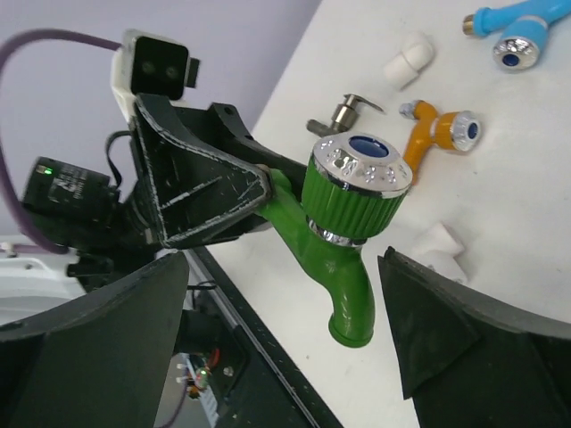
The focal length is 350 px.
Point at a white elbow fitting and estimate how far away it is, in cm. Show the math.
Pixel: (403, 69)
Edges: (399, 53), (420, 70)
Size in the image = sqrt((420 - 399)^2 + (70 - 53)^2) = 27 px
Actual size ≈ 3.2 cm
Distance = focal length * actual size / size in the image = 350 * 3.2 / 27 = 41.5 cm
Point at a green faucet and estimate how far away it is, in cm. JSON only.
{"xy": [358, 182], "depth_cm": 11.4}
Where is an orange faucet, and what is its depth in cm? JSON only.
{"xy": [455, 131], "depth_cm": 32.4}
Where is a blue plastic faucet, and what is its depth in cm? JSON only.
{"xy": [524, 21], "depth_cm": 31.2}
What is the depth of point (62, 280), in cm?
31.3
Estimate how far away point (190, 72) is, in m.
0.268
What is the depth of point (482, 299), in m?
0.091
